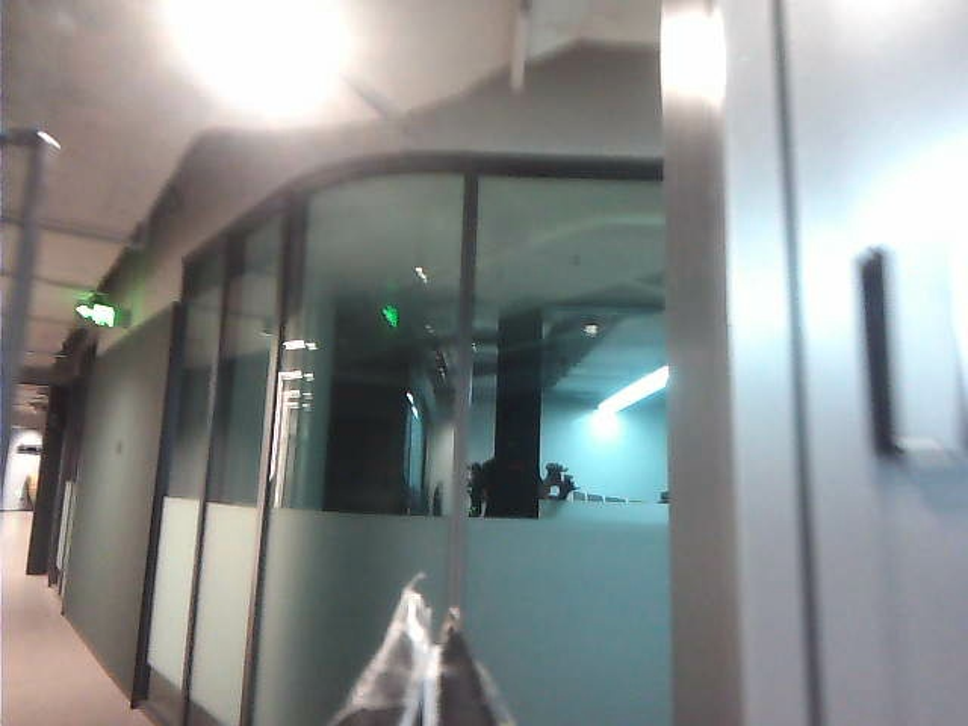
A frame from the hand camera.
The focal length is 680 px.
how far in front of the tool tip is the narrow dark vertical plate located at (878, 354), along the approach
About 18.0 cm.
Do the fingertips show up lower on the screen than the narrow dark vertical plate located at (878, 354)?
Yes.
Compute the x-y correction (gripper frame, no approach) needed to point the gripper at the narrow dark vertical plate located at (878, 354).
Right by 16.0 cm, down by 5.1 cm.
